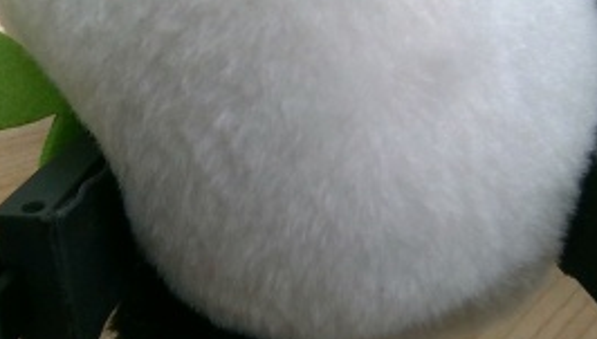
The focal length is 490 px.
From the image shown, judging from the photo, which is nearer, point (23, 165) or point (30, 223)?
point (30, 223)

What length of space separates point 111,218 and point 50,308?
15 mm

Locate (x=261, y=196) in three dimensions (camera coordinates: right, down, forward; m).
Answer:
(-0.005, 0.004, 0.070)

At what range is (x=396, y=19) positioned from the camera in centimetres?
6.8

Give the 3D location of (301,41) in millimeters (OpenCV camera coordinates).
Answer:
(0, -18, 66)

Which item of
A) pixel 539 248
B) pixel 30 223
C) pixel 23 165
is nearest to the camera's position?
pixel 30 223

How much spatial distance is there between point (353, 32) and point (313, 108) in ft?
0.040

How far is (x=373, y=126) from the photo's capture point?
6.9 cm

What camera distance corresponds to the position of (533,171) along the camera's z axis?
81 mm

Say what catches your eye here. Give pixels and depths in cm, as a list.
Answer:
- white fur (308, 93): 6.7 cm

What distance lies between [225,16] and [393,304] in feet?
0.160

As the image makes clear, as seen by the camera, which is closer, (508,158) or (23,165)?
(508,158)

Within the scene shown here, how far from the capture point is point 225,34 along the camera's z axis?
0.066 meters

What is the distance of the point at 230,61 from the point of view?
0.066m

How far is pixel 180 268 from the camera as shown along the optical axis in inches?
3.15

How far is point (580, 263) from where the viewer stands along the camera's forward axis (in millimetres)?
86

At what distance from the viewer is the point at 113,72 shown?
0.071 meters

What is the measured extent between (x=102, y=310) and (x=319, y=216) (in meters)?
0.037
